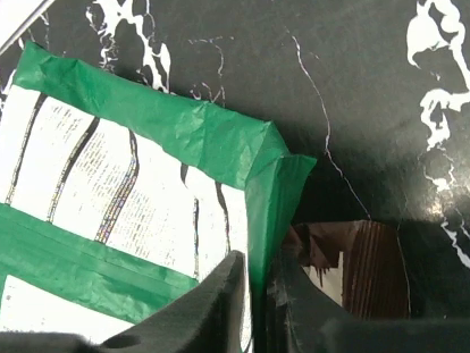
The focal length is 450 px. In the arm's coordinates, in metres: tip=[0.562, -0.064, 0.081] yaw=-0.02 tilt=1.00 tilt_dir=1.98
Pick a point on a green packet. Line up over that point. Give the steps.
Green packet: pixel (123, 204)
Going straight down, the gripper lands at: (298, 250)
Gap right in the picture ≈ -0.094 m
Gap up in the picture ≈ 0.017 m
Picture right, in the arm's axes = (cos(yaw), sin(yaw)) = (cos(-0.02), sin(-0.02)) = (1.000, -0.020)
Picture up, in the arm's axes = (-sin(yaw), cos(yaw)) = (0.020, 1.000)
Move = gap right * picture right + gap up * picture up = -0.094 * (1.000, -0.020) + 0.017 * (0.020, 1.000) = (-0.094, 0.019) m
Goal = tip + move = (0.562, -0.064) + (-0.094, 0.019) = (0.468, -0.045) m
Length of the move = sqrt((-0.094)^2 + 0.019^2) = 0.096 m
Lined up before moving (within 0.02 m)? 0.096 >= 0.02, so no
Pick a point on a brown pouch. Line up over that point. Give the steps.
Brown pouch: pixel (354, 272)
Going straight down, the gripper lands at: (298, 250)
Gap right in the picture ≈ 0.022 m
Gap up in the picture ≈ -0.008 m
Picture right, in the arm's axes = (cos(yaw), sin(yaw)) = (cos(-0.02), sin(-0.02)) = (1.000, -0.020)
Picture up, in the arm's axes = (-sin(yaw), cos(yaw)) = (0.020, 1.000)
Move = gap right * picture right + gap up * picture up = 0.022 * (1.000, -0.020) + (-0.008) * (0.020, 1.000) = (0.022, -0.008) m
Goal = tip + move = (0.562, -0.064) + (0.022, -0.008) = (0.584, -0.072) m
Length of the move = sqrt(0.022^2 + (-0.008)^2) = 0.023 m
Lined up before moving (within 0.02 m)? 0.023 >= 0.02, so no
